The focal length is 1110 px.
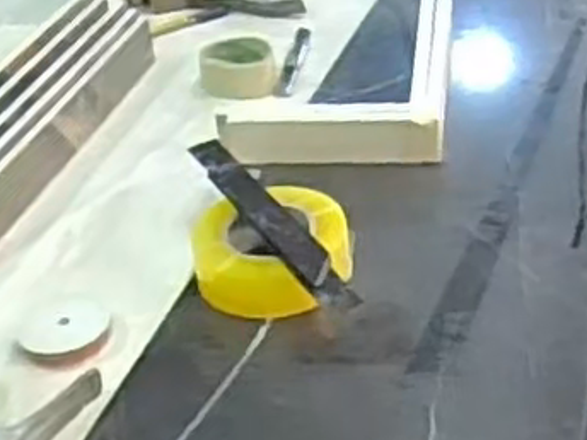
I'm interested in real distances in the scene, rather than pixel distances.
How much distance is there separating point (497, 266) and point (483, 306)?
0.06 metres

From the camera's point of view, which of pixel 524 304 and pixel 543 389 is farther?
pixel 524 304

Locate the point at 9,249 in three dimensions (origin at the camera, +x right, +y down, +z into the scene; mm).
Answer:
(-270, 28, 1086)

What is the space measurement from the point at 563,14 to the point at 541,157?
0.34m

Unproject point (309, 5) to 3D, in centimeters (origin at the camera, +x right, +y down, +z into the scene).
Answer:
(2.2, -28.2, 146.5)

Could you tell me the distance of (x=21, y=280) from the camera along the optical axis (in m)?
1.04

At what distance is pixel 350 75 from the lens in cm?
128.5

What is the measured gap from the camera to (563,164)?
3.563ft

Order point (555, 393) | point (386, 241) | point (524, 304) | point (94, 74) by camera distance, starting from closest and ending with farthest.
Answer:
point (555, 393) → point (524, 304) → point (386, 241) → point (94, 74)

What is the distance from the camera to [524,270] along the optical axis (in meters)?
0.96

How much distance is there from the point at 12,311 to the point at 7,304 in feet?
0.04

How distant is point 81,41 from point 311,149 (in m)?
0.33

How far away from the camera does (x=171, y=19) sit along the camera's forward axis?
1464 millimetres

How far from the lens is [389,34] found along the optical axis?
53.20 inches

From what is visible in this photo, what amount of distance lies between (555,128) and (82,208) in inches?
19.35

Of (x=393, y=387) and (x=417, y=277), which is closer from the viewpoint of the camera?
(x=393, y=387)

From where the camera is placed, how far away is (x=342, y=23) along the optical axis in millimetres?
1415

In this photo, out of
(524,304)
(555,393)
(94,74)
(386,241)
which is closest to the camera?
(555,393)

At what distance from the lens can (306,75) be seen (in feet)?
4.29

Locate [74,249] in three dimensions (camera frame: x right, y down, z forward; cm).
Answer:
(-20.9, 2.8, 108.4)

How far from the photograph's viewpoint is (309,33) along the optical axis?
4.612ft

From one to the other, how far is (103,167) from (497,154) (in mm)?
413

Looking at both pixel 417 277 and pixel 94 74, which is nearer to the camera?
pixel 417 277
